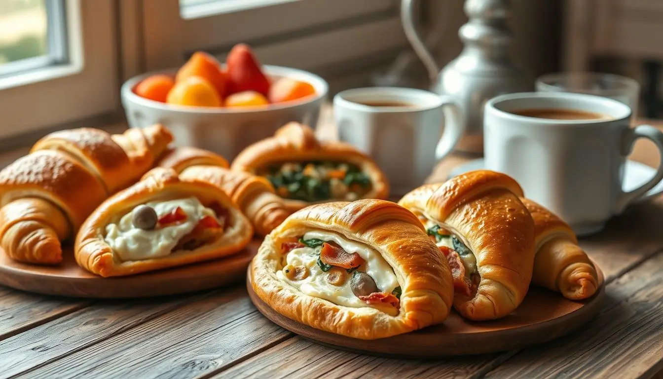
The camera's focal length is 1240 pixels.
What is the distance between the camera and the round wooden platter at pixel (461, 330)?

0.711 meters.

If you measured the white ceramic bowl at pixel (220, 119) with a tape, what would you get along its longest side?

0.149 meters.

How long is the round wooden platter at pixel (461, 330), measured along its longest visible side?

0.189 meters.

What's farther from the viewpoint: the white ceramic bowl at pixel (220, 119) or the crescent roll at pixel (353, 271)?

The white ceramic bowl.

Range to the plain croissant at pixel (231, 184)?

0.854 meters.

